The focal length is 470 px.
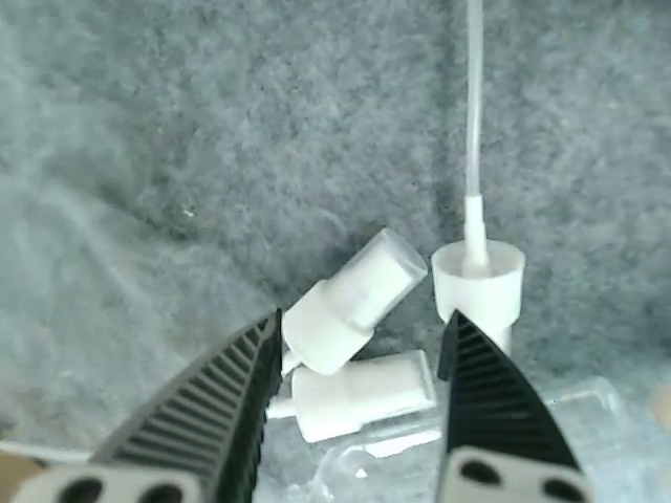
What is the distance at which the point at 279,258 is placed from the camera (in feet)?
0.485

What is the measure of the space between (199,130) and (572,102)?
100 millimetres

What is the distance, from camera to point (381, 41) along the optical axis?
121mm

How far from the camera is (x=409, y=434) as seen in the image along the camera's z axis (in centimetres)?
16.5

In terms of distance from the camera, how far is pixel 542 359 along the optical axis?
14.8cm

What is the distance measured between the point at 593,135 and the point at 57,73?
0.485 feet

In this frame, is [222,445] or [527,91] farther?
[527,91]

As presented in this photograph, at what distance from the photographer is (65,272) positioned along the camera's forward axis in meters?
0.162

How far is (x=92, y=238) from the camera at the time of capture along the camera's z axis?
15.5 centimetres

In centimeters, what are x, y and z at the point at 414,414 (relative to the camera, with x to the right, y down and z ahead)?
(2.7, 5.4, 16.1)

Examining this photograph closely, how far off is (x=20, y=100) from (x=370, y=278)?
11.6 centimetres

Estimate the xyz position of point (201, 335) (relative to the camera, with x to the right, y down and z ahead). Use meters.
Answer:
(-0.046, 0.028, 0.163)

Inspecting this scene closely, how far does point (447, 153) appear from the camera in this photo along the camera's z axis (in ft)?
0.422

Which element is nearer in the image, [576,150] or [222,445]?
[222,445]

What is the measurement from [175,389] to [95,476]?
2.4 centimetres

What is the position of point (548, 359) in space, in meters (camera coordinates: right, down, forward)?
(0.067, 0.033, 0.148)

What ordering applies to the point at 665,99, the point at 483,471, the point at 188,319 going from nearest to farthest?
1. the point at 483,471
2. the point at 665,99
3. the point at 188,319

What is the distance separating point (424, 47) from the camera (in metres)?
0.120

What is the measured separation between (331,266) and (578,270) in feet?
0.234

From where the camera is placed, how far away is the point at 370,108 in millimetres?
127

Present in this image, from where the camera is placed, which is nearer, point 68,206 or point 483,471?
point 483,471

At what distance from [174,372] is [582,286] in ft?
0.451

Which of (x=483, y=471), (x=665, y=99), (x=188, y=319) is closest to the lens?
(x=483, y=471)
